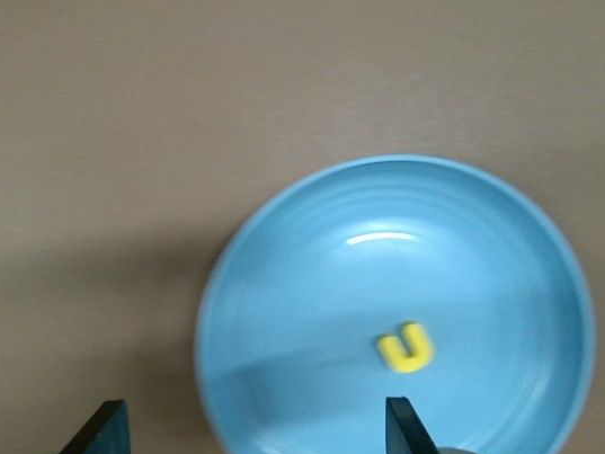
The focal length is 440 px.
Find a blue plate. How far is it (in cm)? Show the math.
Position in the image: (377, 243)
Opposite edges: (197, 369), (587, 292)
Size in the image = √((587 − 197)² + (369 − 292)²) = 398 px
Real size ≈ 19.8 cm
Depth = focal length × real size / size in the image = 440 × 19.8 / 398 = 21.9 cm
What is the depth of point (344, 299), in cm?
23.3
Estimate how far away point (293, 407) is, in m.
0.237
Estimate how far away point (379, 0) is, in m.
0.225
